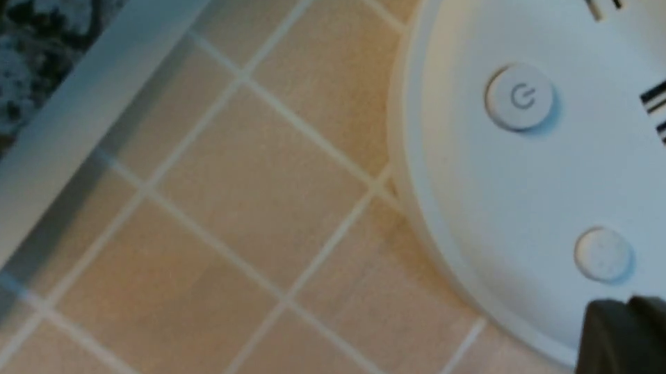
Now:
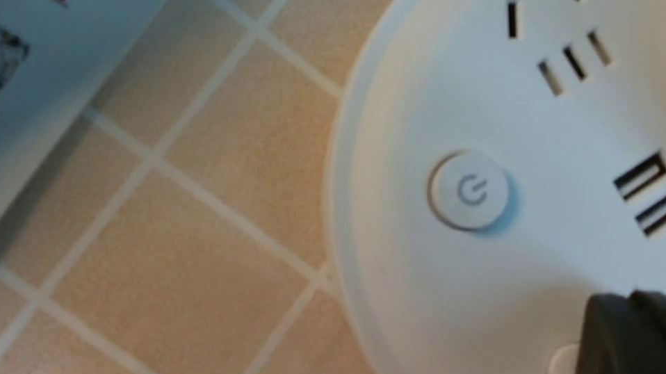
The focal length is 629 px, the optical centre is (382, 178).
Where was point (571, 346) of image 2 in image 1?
[599, 232]
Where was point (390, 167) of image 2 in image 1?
[451, 78]
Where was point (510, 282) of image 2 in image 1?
[549, 177]
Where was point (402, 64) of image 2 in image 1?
out of view
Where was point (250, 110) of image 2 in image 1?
[325, 38]
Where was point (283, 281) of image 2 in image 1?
[350, 185]
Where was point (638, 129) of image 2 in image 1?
[662, 54]
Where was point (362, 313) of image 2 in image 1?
[424, 199]
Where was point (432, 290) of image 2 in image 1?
[483, 181]
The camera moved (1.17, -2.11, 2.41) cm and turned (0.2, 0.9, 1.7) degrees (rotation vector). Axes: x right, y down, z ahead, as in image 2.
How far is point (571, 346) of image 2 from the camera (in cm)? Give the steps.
In image 1: (599, 232)
Lens distortion: small
Without the rotation = (599, 232) rotated by (-0.2, -0.9, -1.7) degrees = (590, 228)
Disparity in y = 228 - 346 = -118 px
Pixels from centre = 228 - 178 = 50 px
Depth = (focal length * move down - pixels from centre * move ahead) / disparity = (629 * (-2.11) - 50 * 2.41) / (-118) = (-1327.19 - 120.5) / (-118) = -1447.69 / (-118) = 12.3 cm
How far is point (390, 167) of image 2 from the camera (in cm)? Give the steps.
In image 1: (451, 78)
Lens distortion: small
Without the rotation = (451, 78) rotated by (-0.2, -0.9, -1.7) degrees = (438, 79)
Disparity in y = 79 - 167 = -88 px
Pixels from centre = 79 - 178 = -99 px
Depth = (focal length * move down - pixels from centre * move ahead) / disparity = (629 * (-2.11) - (-99) * 2.41) / (-88) = (-1327.19 - (-238.59)) / (-88) = -1088.6 / (-88) = 12.4 cm
